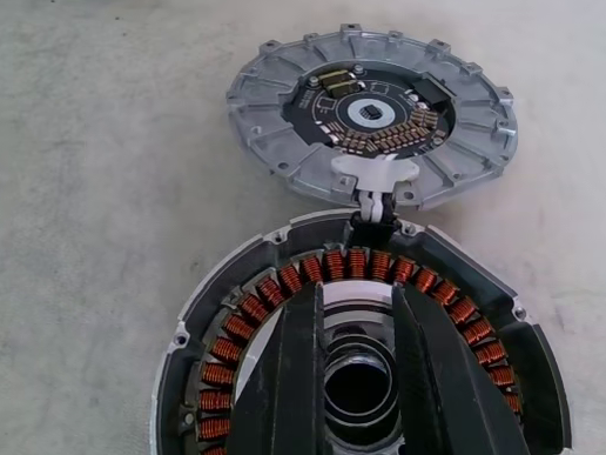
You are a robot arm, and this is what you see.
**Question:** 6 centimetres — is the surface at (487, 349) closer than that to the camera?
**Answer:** No.

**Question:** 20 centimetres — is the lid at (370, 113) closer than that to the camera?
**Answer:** Yes.

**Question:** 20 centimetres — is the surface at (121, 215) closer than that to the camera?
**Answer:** Yes.

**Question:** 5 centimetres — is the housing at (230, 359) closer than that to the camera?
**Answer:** No.

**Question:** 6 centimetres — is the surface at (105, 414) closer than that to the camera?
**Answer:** No.

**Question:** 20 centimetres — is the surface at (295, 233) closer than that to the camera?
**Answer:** Yes.

